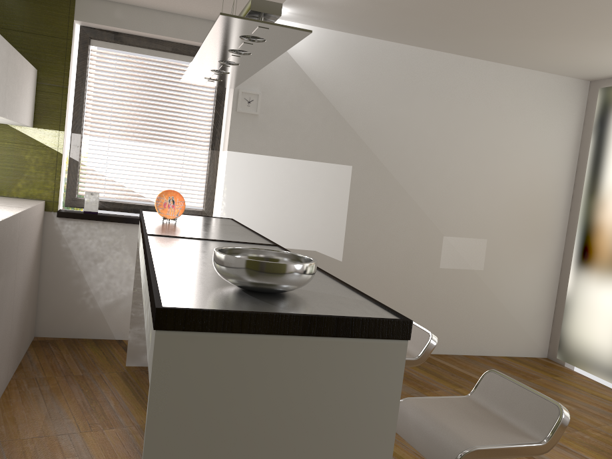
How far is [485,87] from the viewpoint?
5.41 metres

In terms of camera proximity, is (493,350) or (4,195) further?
(493,350)

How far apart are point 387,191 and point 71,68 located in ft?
9.18

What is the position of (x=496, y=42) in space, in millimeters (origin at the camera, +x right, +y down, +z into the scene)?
(1524, -1501, 4739)

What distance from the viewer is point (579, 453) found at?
3.66m

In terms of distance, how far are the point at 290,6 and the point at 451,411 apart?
3383 mm

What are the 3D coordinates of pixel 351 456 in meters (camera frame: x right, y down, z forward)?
(0.12, 0.60, 1.56)

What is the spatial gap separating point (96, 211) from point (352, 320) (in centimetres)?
366

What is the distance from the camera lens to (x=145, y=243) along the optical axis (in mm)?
2453

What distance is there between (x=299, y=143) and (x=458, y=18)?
157cm

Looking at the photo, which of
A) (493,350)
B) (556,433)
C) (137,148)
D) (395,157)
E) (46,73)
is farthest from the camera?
(493,350)

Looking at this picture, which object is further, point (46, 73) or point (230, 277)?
point (46, 73)

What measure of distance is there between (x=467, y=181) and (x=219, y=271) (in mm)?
4195

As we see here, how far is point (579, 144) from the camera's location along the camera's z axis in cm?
576

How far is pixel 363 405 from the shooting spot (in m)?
1.55

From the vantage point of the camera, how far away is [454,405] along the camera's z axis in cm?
209

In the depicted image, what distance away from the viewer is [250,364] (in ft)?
4.75

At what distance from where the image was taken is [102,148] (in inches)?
190

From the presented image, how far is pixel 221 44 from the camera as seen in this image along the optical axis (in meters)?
2.45

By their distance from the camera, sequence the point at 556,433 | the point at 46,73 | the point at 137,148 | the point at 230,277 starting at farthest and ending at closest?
the point at 137,148, the point at 46,73, the point at 556,433, the point at 230,277

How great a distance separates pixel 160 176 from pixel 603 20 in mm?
3494

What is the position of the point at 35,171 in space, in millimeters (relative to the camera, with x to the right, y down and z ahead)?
(-2076, -442, 4527)

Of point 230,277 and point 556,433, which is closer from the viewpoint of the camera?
point 230,277
